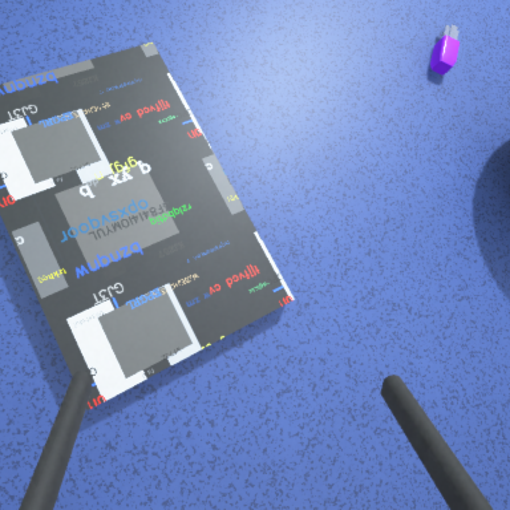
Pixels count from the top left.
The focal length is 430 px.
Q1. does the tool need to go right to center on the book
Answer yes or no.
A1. no

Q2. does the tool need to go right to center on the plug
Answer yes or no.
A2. yes

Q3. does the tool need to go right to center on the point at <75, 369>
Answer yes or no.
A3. no

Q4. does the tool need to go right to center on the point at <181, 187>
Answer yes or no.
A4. no

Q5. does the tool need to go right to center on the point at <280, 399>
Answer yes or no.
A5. yes

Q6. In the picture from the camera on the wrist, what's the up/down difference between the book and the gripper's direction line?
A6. up by 0.027 m

